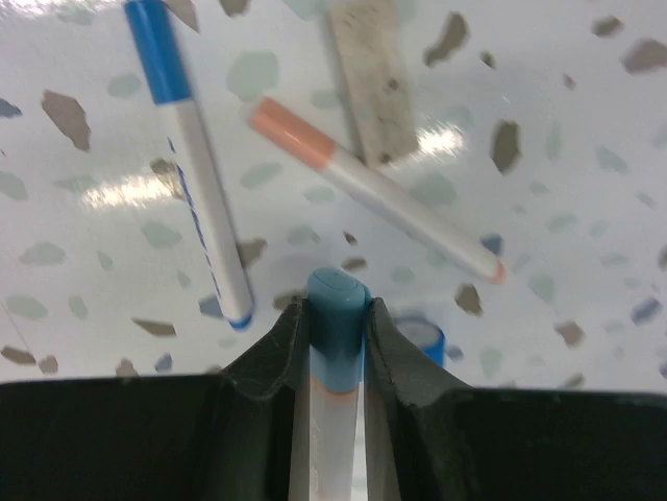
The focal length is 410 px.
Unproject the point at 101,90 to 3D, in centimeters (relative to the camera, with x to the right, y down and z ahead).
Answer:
(-8.2, -5.7, 13.9)

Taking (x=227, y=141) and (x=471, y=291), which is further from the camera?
(x=471, y=291)

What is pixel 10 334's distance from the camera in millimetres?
174

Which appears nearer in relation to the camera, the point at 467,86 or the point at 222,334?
the point at 467,86

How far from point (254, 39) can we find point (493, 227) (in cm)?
12.1

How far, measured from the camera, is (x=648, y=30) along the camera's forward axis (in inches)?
5.97

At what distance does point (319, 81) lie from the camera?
146 mm

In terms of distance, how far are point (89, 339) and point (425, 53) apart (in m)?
0.182

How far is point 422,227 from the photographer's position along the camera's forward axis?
17.1cm

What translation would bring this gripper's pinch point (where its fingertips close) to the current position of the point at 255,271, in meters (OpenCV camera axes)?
(-0.035, -0.012, 0.026)

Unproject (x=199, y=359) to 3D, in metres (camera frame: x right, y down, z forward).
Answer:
(-0.066, 0.048, 0.191)

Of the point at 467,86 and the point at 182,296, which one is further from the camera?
the point at 182,296

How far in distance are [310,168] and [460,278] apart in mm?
85

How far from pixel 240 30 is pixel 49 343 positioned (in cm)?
15.4

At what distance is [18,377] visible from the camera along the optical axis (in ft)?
0.601

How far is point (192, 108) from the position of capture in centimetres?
14.1

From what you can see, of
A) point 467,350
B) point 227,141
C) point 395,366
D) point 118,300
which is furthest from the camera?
point 467,350

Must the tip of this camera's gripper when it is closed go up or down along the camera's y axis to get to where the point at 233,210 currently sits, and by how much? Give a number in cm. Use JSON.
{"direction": "up", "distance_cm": 3.6}

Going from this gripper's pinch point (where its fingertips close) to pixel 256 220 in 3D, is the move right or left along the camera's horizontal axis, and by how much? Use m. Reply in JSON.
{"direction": "left", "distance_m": 0.033}

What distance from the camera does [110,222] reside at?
159 mm

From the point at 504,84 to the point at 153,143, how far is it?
132 millimetres

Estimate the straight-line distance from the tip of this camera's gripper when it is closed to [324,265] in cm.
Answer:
3.2

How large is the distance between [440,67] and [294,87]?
0.054 m

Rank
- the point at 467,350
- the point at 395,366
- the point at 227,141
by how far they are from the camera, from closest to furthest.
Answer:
the point at 395,366, the point at 227,141, the point at 467,350

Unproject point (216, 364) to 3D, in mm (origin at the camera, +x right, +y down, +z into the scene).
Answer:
(-59, 51, 193)

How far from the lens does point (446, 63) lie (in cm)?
14.8

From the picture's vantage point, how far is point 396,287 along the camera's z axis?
0.611ft
